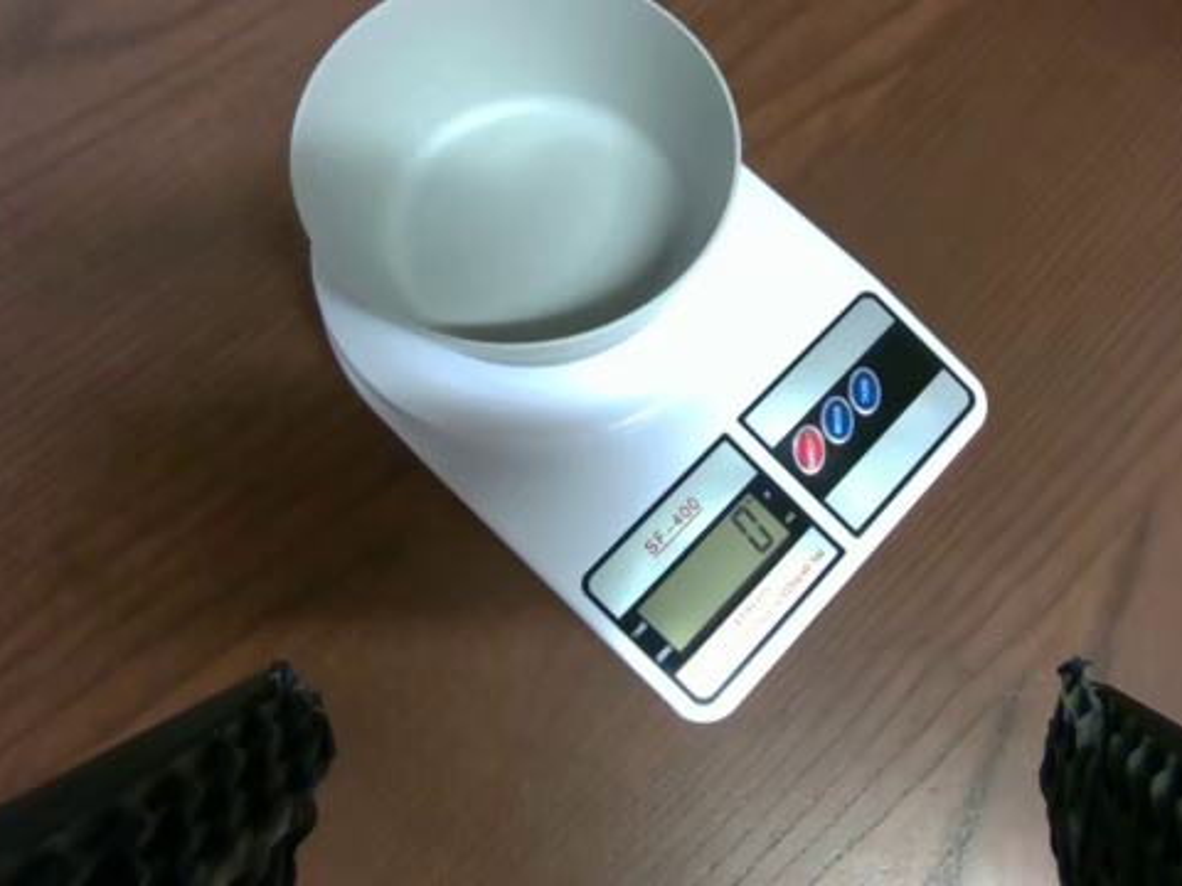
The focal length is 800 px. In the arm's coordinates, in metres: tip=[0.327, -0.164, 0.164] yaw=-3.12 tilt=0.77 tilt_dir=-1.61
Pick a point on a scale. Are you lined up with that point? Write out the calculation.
Scale: pixel (695, 468)
Spot straight below the gripper: (658, 707)
Gap right in the picture ≈ 0.011 m
Gap up in the picture ≈ 0.073 m
Picture right, in the arm's axes = (cos(yaw), sin(yaw)) = (cos(-3.12), sin(-3.12)) = (-1.000, -0.022)
Picture up, in the arm's axes = (-sin(yaw), cos(yaw)) = (0.022, -1.000)
Move = gap right × picture right + gap up × picture up = 0.011 × (-1.000, -0.022) + 0.073 × (0.022, -1.000) = (-0.009, -0.073) m
New position = tip + move = (0.327, -0.164) + (-0.009, -0.073) = (0.318, -0.237) m
Distance to move = √((-0.009)² + (-0.073)²) = 0.074 m
Lined up (within 0.02 m)? 0.074 ≥ 0.02, so no
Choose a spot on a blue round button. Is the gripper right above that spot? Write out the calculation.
Blue round button: pixel (865, 380)
Spot straight below the gripper: (658, 707)
Gap right in the picture ≈ 0.068 m
Gap up in the picture ≈ 0.107 m
Picture right, in the arm's axes = (cos(yaw), sin(yaw)) = (cos(-3.12), sin(-3.12)) = (-1.000, -0.022)
Picture up, in the arm's axes = (-sin(yaw), cos(yaw)) = (0.022, -1.000)
Move = gap right × picture right + gap up × picture up = 0.068 × (-1.000, -0.022) + 0.107 × (0.022, -1.000) = (-0.066, -0.108) m
New position = tip + move = (0.327, -0.164) + (-0.066, -0.108) = (0.261, -0.272) m
Distance to move = √((-0.066)² + (-0.108)²) = 0.127 m
Lined up (within 0.02 m)? 0.127 ≥ 0.02, so no
